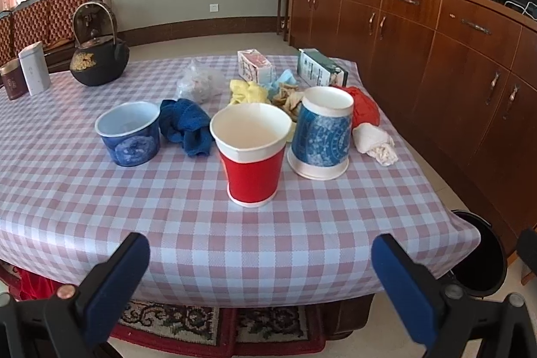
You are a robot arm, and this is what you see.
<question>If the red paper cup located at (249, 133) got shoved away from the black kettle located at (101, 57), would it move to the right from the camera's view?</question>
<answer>yes</answer>
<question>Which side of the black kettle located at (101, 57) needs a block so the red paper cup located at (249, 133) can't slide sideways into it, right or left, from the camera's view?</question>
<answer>right</answer>
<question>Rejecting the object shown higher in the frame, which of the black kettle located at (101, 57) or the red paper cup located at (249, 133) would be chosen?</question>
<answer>the red paper cup</answer>
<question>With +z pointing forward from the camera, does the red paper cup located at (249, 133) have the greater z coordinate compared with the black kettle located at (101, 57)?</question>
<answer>no</answer>
